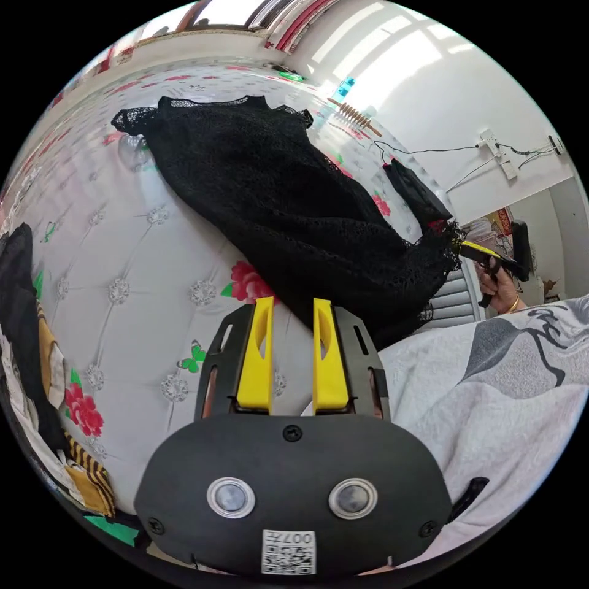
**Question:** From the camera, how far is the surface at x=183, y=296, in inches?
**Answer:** 7.1 in

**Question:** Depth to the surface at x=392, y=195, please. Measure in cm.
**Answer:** 47.6 cm

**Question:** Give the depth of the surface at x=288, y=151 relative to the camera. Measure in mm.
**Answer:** 256 mm

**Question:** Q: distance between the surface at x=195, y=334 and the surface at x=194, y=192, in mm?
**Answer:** 195 mm

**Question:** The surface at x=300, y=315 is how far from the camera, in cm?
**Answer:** 23.5 cm

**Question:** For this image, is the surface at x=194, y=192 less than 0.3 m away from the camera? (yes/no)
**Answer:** yes

